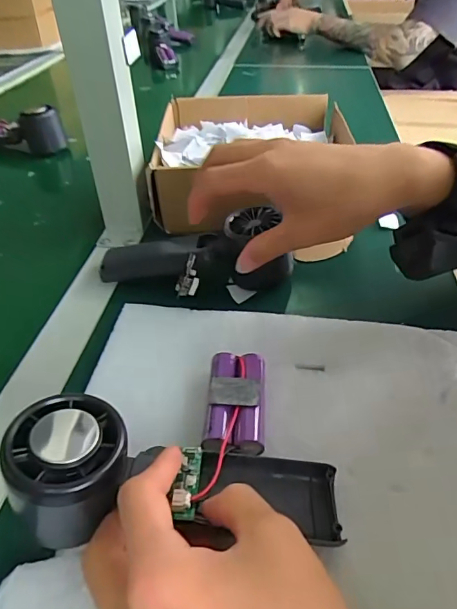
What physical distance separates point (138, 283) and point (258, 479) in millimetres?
205

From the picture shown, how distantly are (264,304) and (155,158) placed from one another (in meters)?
0.189

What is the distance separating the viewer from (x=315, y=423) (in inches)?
10.78

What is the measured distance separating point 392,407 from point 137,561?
0.190 metres

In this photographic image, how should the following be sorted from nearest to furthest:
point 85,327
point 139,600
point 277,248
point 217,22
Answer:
point 139,600, point 277,248, point 85,327, point 217,22

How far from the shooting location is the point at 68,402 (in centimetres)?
22.3

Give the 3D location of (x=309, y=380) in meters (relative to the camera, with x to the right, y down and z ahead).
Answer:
(0.056, 0.052, 0.303)

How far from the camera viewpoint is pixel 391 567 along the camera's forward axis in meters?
0.217

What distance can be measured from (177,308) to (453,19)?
1.069 meters

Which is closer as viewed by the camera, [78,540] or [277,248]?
[78,540]

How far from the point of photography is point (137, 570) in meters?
0.153

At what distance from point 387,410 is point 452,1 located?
1081 millimetres

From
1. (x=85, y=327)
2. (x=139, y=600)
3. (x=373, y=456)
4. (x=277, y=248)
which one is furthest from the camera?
(x=85, y=327)

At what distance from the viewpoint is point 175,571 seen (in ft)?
0.493

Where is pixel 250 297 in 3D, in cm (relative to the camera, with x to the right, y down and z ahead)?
(1.9, -0.6, 38.0)

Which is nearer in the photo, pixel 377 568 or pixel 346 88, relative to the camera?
pixel 377 568

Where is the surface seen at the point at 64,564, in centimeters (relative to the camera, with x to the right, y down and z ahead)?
(-8.0, 12.6, 21.5)

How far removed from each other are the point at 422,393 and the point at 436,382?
1.5 cm

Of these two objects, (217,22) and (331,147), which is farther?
(217,22)

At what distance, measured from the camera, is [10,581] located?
0.694 ft

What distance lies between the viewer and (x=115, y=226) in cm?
45.4

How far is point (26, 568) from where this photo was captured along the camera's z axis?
0.215 meters

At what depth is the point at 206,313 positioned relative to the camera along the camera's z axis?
349 millimetres
